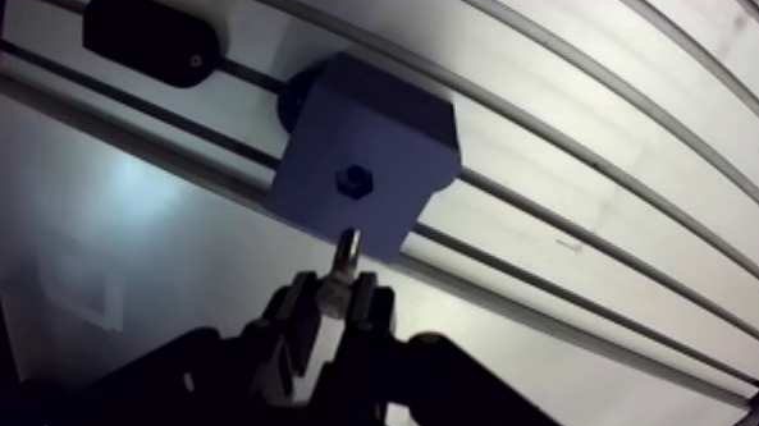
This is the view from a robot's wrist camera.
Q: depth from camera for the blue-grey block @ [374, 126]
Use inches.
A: 8.6
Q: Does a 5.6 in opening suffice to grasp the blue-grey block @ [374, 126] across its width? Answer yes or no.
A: Yes.
